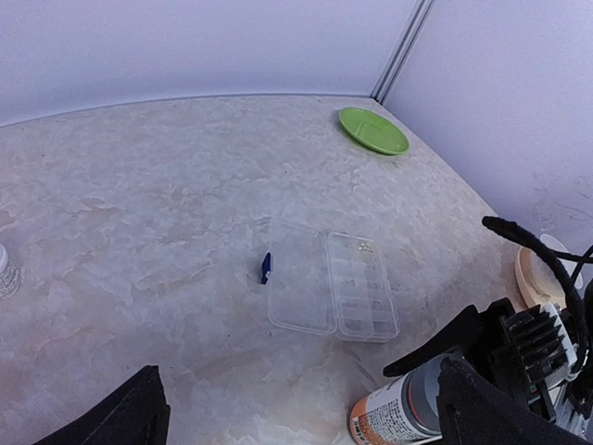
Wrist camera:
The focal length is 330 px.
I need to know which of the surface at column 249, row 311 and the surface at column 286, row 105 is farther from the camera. the surface at column 286, row 105
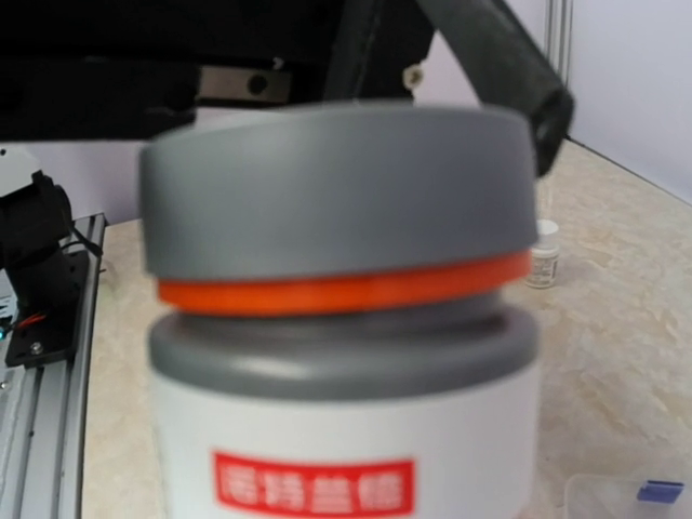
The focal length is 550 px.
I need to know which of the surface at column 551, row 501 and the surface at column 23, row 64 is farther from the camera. the surface at column 551, row 501
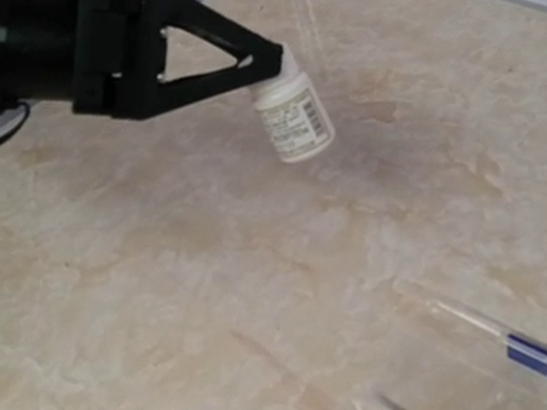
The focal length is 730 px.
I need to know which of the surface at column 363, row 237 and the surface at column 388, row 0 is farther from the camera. the surface at column 388, row 0
